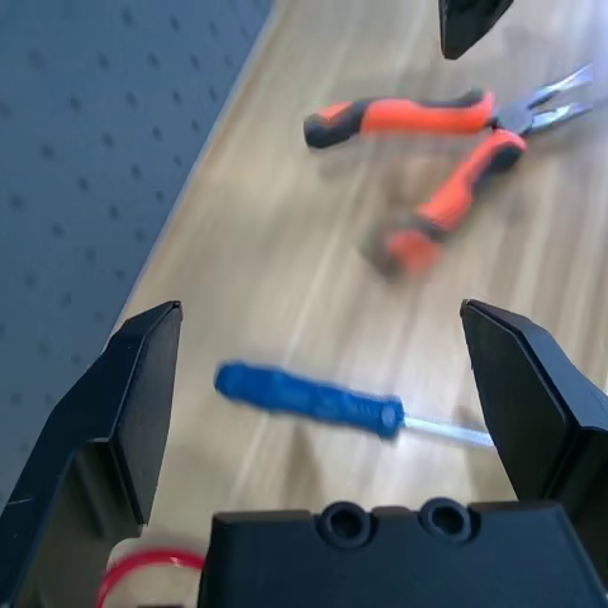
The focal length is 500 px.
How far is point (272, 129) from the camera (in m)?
0.291
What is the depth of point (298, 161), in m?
0.279
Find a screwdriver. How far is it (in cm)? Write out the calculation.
Position in the image: (310, 397)
Opposite edges: (350, 426), (359, 391)
Size in the image = sqrt((359 - 350)^2 + (426 - 391)^2) = 36 px
Actual size: about 1.6 cm
Depth = focal length * actual size / size in the image = 500 * 1.6 / 36 = 22.2 cm
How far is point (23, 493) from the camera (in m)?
0.071
